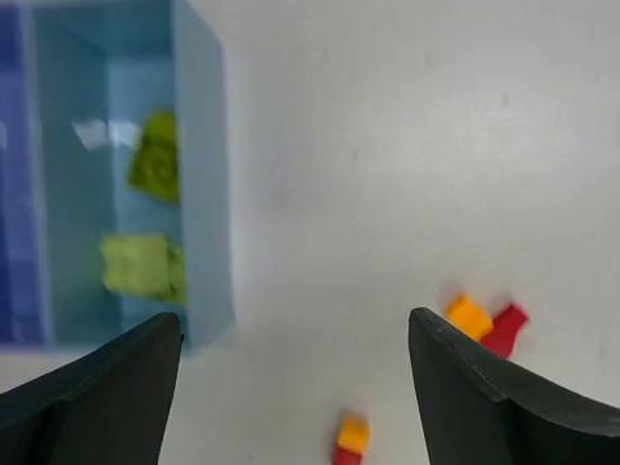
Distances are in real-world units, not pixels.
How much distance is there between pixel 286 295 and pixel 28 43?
0.600 feet

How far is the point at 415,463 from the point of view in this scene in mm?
297

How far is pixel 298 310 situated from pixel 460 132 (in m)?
0.137

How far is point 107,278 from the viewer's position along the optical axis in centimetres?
28.4

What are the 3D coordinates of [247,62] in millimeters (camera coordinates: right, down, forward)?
(-37, -99, 305)

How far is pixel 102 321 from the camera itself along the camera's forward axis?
0.938 ft

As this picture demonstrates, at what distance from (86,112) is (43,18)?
5.0cm

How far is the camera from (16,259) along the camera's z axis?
321 millimetres

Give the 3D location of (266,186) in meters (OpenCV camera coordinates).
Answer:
(-0.025, -0.027, 0.305)

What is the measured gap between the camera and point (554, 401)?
0.258 feet

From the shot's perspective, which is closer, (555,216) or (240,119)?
(555,216)

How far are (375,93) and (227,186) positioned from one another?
0.100 meters

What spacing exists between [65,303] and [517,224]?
243 millimetres

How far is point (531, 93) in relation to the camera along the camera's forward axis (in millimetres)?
286

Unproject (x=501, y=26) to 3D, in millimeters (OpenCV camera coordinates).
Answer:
(106, -113, 287)

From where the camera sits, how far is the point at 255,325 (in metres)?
0.308

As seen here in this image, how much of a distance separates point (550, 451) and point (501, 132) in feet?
0.835

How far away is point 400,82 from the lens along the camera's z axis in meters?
0.295

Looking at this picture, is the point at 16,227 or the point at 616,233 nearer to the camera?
the point at 616,233

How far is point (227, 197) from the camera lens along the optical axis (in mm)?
301
